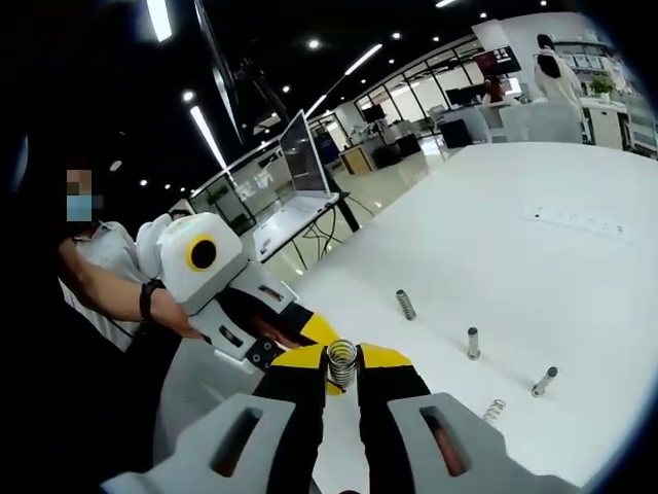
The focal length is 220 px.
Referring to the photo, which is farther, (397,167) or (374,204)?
(397,167)

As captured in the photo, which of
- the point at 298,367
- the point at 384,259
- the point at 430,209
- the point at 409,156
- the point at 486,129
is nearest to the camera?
the point at 298,367

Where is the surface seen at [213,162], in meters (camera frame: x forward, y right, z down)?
(4.804, -3.371, -2.413)

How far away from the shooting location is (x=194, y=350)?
0.298 meters

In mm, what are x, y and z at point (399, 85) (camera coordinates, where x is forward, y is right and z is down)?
(4417, 1618, -4428)

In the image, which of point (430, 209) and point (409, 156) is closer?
point (430, 209)

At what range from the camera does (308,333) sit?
143 mm

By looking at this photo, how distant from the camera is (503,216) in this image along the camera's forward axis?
372mm

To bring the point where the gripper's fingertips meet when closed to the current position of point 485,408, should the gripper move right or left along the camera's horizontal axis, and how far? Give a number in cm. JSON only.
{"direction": "right", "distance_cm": 15.4}

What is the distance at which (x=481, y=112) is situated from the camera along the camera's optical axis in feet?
4.841

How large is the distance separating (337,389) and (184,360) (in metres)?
0.308

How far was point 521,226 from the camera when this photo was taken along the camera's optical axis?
1.040 feet

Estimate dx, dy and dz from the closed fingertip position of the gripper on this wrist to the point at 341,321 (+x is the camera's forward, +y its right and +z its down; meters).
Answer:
(0.267, 0.002, 0.068)

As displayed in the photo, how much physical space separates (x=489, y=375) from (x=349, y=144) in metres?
6.014

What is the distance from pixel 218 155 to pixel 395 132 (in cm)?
437.4

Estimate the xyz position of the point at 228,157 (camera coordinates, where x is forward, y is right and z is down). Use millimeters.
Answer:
(4969, -2974, -2539)

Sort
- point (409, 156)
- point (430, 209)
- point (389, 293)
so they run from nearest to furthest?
point (389, 293) < point (430, 209) < point (409, 156)

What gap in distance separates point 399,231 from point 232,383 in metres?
0.519

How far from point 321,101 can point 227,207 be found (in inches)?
152.23

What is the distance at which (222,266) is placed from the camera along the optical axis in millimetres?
158

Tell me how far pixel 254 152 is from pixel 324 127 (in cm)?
206.9

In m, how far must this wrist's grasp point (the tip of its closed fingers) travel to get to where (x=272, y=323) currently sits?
0.072

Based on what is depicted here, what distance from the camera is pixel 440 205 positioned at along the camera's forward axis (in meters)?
0.556

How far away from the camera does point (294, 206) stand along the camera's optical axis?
71.6 centimetres

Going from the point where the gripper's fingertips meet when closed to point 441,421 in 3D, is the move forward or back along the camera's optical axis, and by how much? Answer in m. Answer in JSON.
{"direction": "back", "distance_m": 0.081}

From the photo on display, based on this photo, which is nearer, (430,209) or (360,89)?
(430,209)

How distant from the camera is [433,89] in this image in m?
4.046
